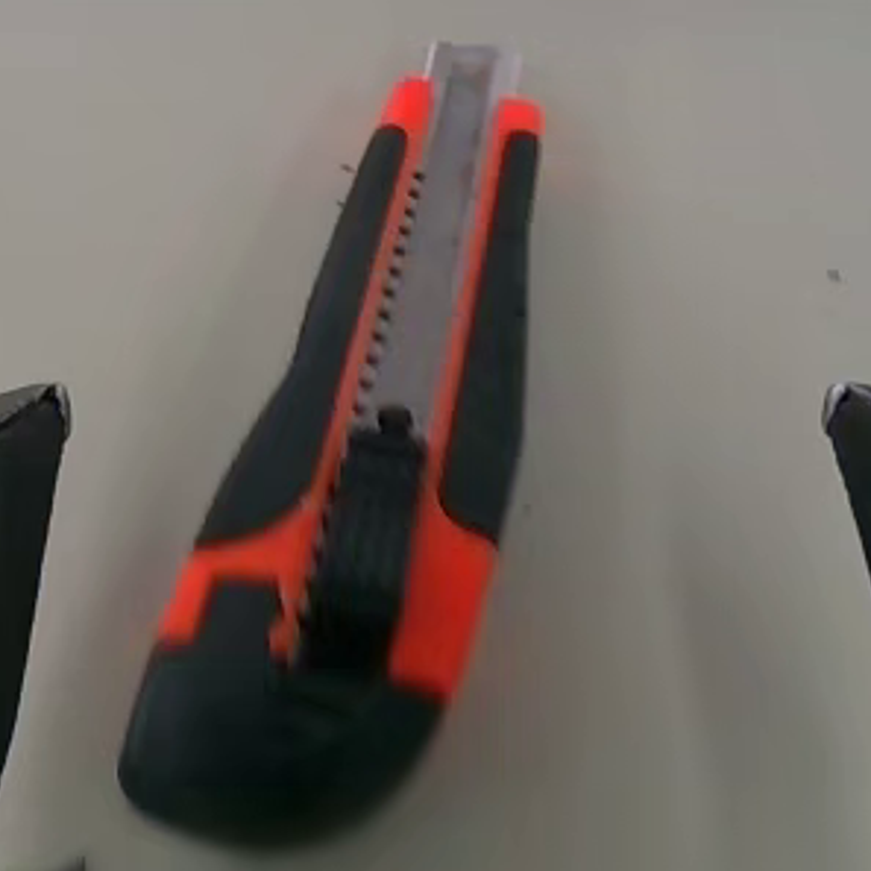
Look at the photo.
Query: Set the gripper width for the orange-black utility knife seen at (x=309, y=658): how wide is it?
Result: 3.7 cm.
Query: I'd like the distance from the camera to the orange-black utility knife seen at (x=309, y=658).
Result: 13.8 cm.
